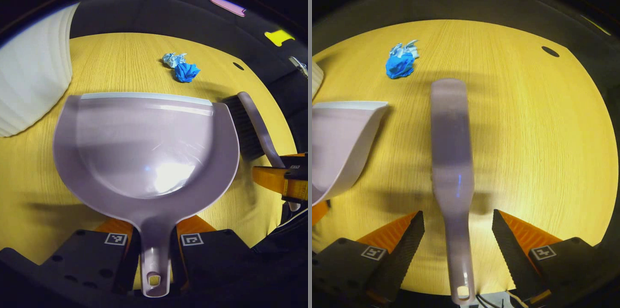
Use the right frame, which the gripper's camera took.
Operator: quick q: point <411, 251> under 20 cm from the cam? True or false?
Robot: True
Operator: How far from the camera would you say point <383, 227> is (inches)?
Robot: About 3.6 in
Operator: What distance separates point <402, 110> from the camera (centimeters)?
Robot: About 14.9 cm
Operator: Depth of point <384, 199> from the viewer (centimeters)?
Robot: About 12.9 cm
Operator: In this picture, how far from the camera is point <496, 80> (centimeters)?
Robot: About 17.2 cm
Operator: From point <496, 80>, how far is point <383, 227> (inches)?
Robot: About 8.8 in
